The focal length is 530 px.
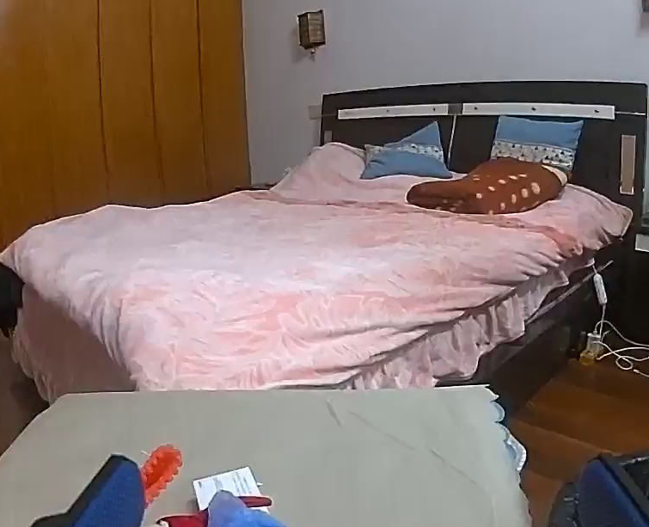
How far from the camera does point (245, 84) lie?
12.679ft

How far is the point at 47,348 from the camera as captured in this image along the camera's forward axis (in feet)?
4.435

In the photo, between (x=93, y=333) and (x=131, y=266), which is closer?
(x=93, y=333)

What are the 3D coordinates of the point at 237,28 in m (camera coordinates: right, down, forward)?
(-0.677, -1.795, 3.722)

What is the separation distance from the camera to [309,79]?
3382 millimetres

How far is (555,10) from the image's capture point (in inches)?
83.33

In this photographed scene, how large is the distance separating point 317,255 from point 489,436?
0.769 metres

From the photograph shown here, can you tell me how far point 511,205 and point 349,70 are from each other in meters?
1.760

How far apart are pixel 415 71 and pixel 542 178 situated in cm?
118.2

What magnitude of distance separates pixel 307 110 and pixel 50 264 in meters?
2.435

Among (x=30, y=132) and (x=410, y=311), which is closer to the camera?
(x=410, y=311)

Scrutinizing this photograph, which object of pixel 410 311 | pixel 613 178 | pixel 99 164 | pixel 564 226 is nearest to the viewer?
pixel 410 311

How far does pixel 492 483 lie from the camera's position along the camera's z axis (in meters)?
0.438

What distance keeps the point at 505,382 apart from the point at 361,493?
0.961 meters

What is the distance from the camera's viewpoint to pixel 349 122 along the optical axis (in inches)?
122.76

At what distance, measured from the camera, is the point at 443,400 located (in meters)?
0.599

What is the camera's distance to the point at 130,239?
1.573 metres

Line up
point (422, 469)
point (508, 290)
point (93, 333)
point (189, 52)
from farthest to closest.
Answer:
1. point (189, 52)
2. point (508, 290)
3. point (93, 333)
4. point (422, 469)

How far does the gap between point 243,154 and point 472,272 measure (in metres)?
3.036

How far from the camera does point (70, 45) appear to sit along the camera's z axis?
2853 millimetres

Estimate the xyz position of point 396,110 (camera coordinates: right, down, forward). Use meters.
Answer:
(0.393, -0.864, 2.867)

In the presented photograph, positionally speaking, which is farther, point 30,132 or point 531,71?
point 30,132

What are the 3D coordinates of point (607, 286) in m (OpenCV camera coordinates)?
(1.066, 0.069, 1.798)
